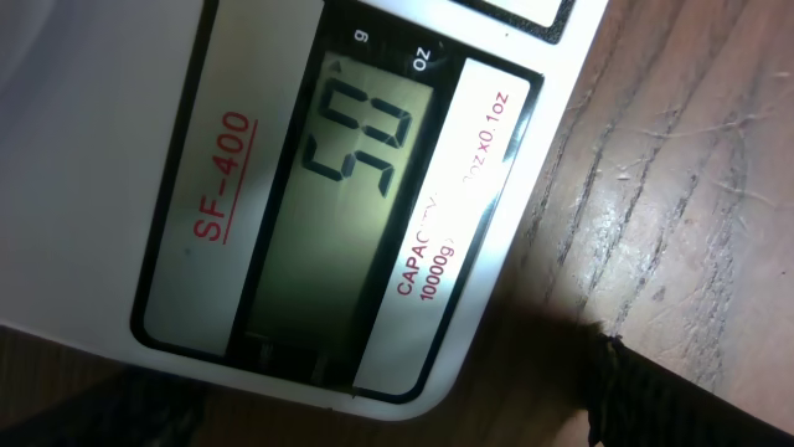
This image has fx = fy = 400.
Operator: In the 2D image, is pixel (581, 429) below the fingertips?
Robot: yes
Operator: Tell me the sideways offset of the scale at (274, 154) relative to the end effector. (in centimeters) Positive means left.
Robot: 2.1
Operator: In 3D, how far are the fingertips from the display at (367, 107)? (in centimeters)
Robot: 6.0
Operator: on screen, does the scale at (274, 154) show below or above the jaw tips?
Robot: above
